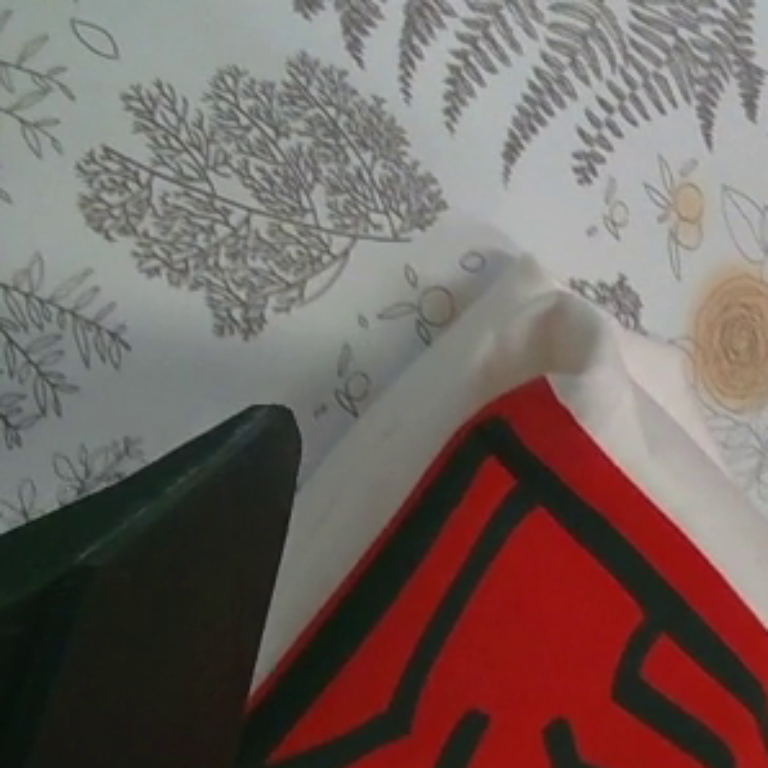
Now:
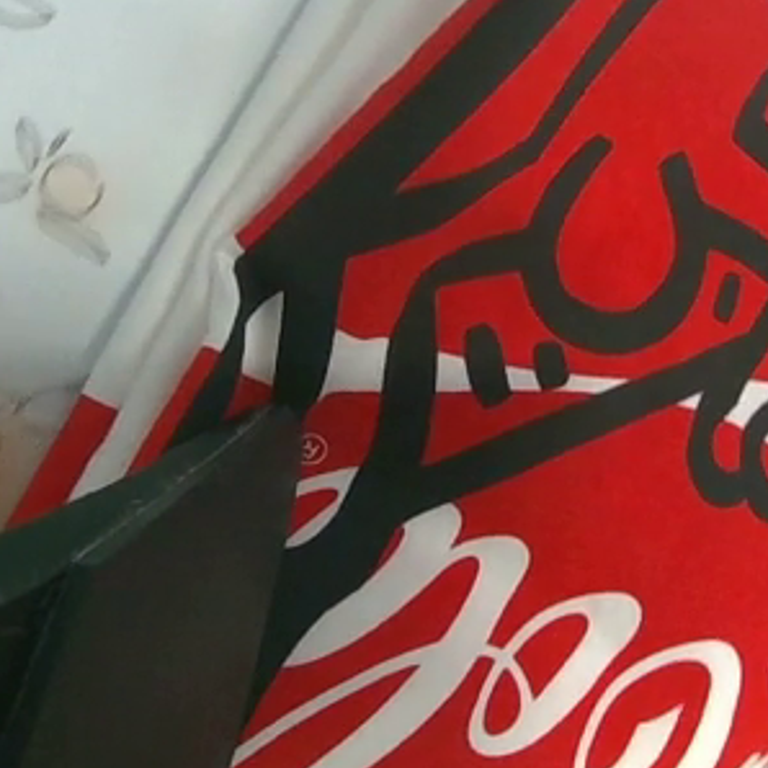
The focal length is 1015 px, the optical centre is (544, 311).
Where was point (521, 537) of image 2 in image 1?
out of view
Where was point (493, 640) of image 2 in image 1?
out of view
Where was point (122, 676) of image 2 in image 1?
on the gripper
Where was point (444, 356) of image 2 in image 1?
out of view
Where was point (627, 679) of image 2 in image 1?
out of view
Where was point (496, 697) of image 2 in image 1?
out of view
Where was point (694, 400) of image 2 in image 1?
out of view
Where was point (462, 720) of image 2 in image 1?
out of view
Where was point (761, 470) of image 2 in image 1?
out of view
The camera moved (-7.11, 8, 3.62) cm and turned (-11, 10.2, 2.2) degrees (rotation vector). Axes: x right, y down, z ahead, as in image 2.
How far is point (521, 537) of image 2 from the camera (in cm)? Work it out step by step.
Same point in image 1: out of view, so can't triangulate
Estimated depth ≈ 16.3 cm
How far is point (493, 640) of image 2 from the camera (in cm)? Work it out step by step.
Same point in image 1: out of view, so can't triangulate
Estimated depth ≈ 16.3 cm
